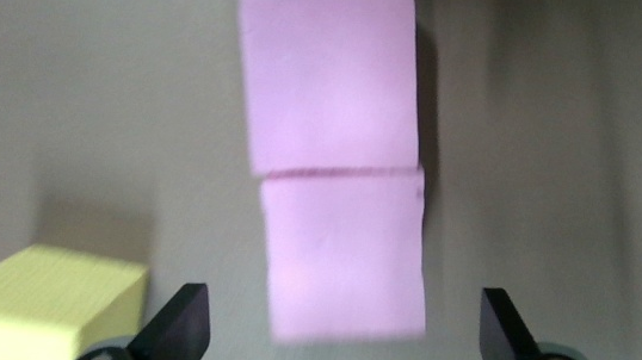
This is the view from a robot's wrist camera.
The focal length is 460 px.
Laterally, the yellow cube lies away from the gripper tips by 12.1 cm left.
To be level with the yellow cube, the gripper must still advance 2.6 cm.
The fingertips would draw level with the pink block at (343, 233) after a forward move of 0.7 cm.
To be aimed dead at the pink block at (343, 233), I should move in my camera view up.
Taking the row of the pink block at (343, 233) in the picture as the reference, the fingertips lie below it.
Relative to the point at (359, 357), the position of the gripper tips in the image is higher.
